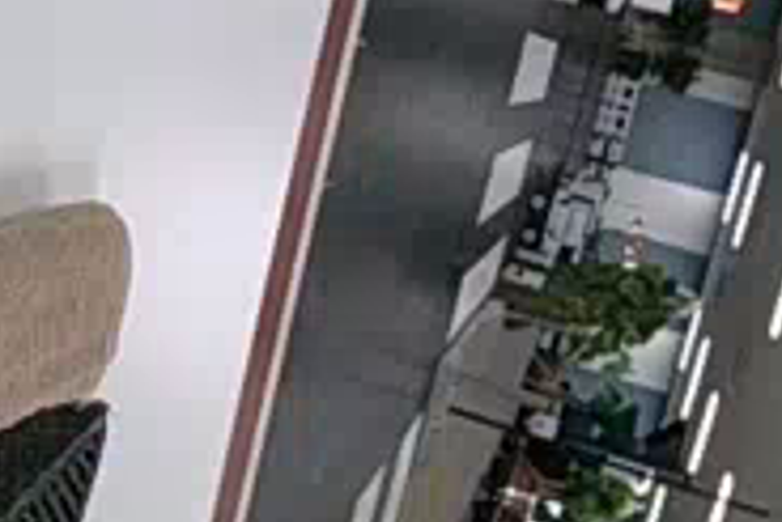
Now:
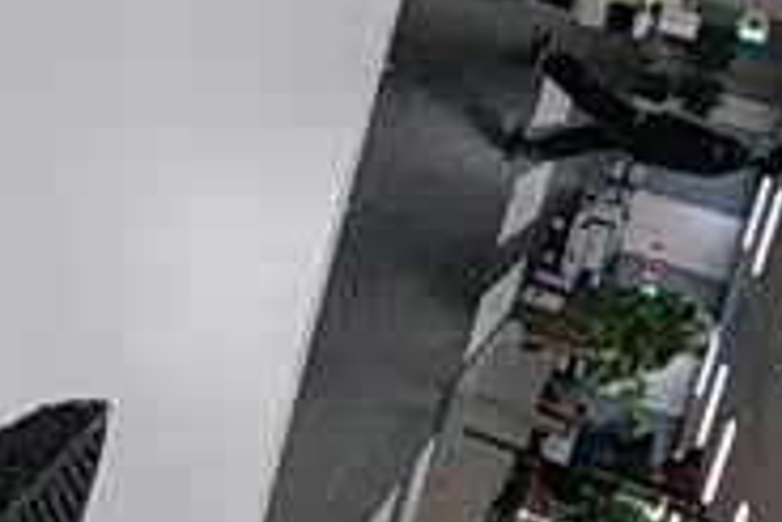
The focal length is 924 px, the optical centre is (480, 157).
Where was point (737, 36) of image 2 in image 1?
[711, 8]
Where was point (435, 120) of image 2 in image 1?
[410, 101]
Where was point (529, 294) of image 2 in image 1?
[510, 273]
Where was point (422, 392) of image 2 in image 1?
[406, 373]
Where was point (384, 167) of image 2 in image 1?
[360, 147]
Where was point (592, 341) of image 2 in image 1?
[575, 317]
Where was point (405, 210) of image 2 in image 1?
[383, 189]
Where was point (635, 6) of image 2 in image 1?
out of view
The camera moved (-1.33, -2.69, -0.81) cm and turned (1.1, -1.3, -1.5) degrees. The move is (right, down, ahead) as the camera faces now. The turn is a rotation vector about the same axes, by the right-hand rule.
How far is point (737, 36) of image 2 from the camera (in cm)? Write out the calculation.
In image 1: (711, 8)
Lens distortion: small
Without the rotation = (711, 8) rotated by (-1.1, 1.3, 1.5) degrees = (736, 32)
Parallax in y = 32 - 36 = -4 px, too small to triangulate
Depth ≈ 1340.4 cm
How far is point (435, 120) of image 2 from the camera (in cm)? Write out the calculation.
In image 1: (410, 101)
Lens distortion: small
Without the rotation = (410, 101) rotated by (-1.1, 1.3, 1.5) degrees = (432, 117)
Parallax in x = 432 - 435 = -3 px, too small to triangulate
Depth ≈ 435.8 cm
